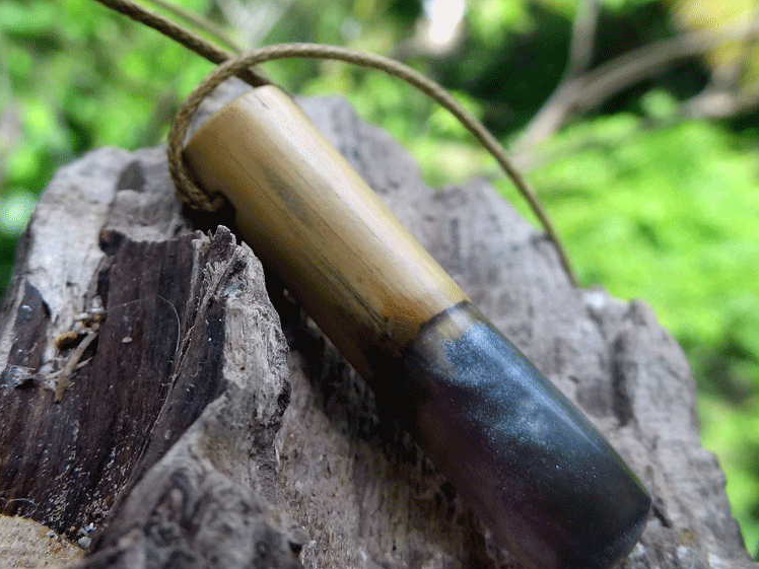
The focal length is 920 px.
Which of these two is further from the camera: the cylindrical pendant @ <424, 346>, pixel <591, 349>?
Pixel <591, 349> sits farther back.
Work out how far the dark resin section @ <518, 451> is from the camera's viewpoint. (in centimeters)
Estimated at 7.7 centimeters.
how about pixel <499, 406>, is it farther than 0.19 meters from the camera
no
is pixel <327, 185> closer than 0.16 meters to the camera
yes
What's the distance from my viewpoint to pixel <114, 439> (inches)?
Its depth is about 3.1 inches.
